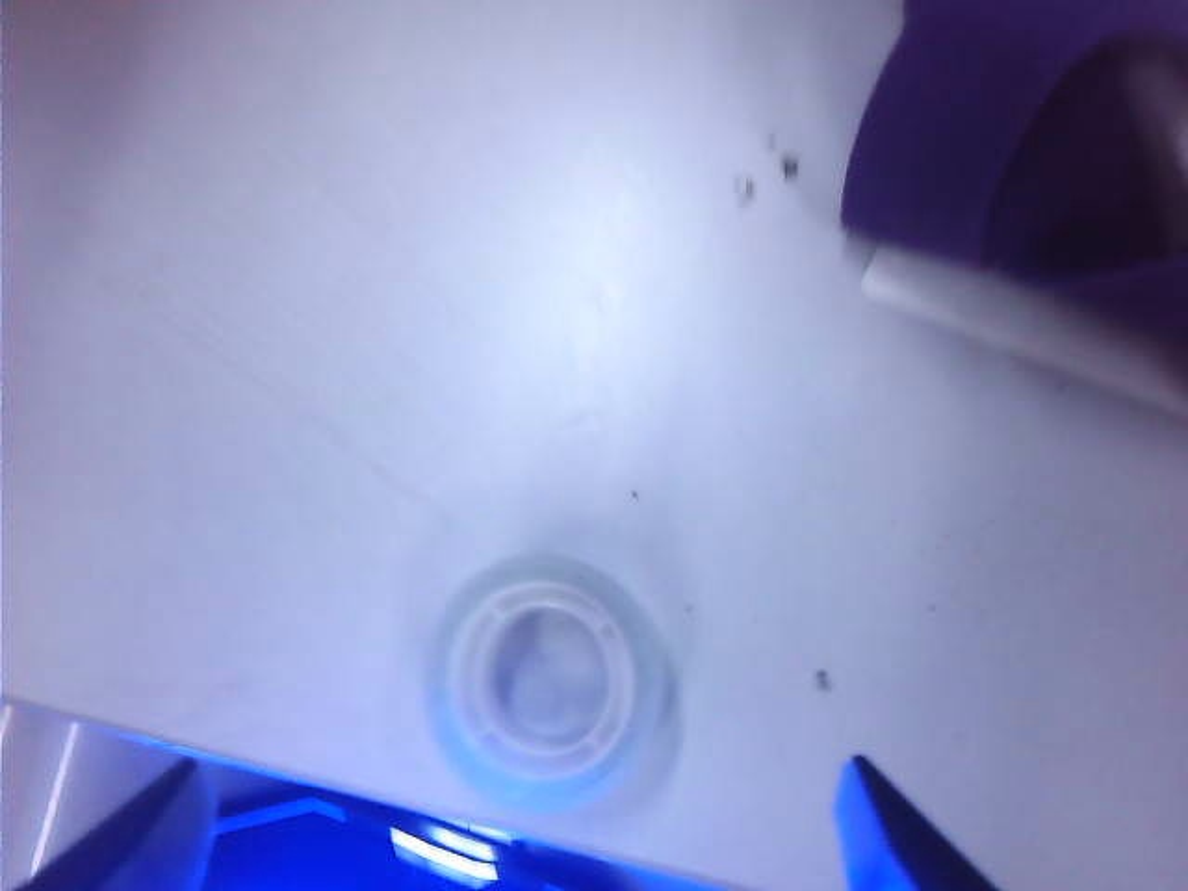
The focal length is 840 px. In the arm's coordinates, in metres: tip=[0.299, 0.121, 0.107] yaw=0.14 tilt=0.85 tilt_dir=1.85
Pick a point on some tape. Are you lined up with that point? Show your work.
Tape: pixel (542, 685)
Going straight down, the gripper lands at: (620, 737)
Error right in the image ~ -0.017 m
Error up in the image ~ 0.009 m
Image right, in the arm's axes = (cos(yaw), sin(yaw)) = (cos(0.14), sin(0.14)) = (0.990, 0.140)
Image up, in the arm's axes = (-sin(yaw), cos(yaw)) = (-0.140, 0.990)
Move = error right * image right + error up * image up = -0.017 * (0.990, 0.140) + 0.009 * (-0.140, 0.990) = (-0.018, 0.007) m
Target = tip + move = (0.299, 0.121) + (-0.018, 0.007) = (0.281, 0.128) m
Length of the move = sqrt((-0.018)**2 + 0.007**2) = 0.019 m
Lined up (within 0.02 m)? 0.019 < 0.02, so yes
